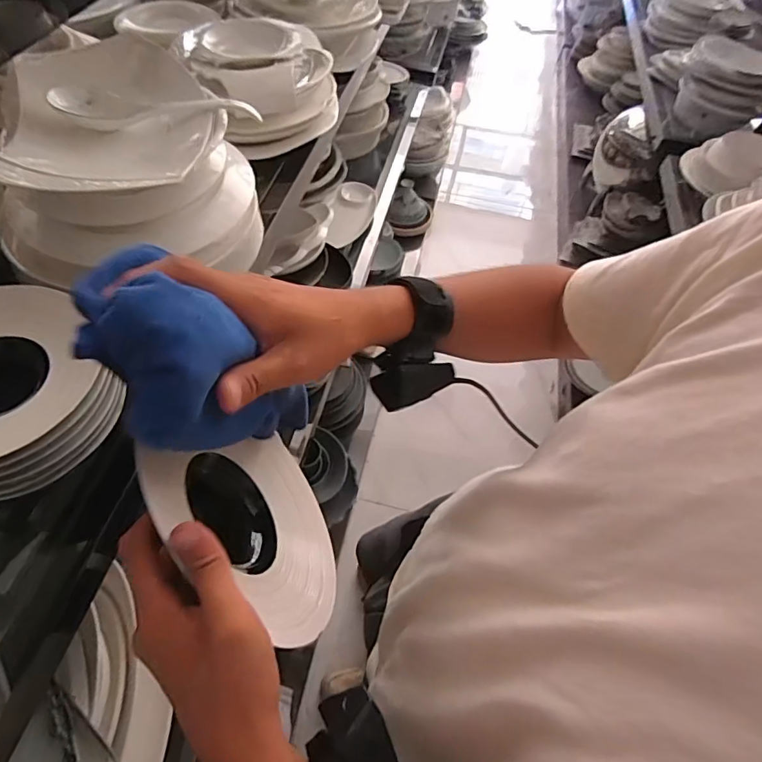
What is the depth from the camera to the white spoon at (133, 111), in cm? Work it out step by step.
Opposite edges: (49, 105), (262, 120)
True size across the line of sight ≈ 23.9 cm
Apparent size = √((262 − 49)² + (120 − 105)²) = 214 px
Focal length ≈ 500 px
Distance = focal length × true size ÷ apparent size = 500 × 23.9 ÷ 214 = 55.8 cm
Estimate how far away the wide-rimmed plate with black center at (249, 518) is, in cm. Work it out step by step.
Opposite edges: (207, 451), (299, 648)
True size across the line of sight ≈ 16.0 cm
Apparent size = √((299 − 207)² + (648 − 451)²) = 217 px
Distance = focal length × true size ÷ apparent size = 500 × 16.0 ÷ 217 = 36.9 cm
